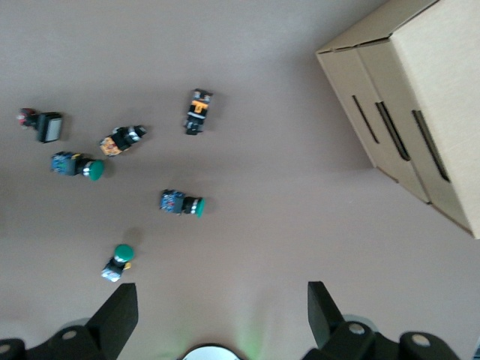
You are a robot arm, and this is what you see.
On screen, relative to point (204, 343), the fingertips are higher.
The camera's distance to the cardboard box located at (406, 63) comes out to 0.25 meters.
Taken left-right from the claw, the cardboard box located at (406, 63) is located 0.15 meters to the right.
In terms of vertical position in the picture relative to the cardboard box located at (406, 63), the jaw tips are further down.
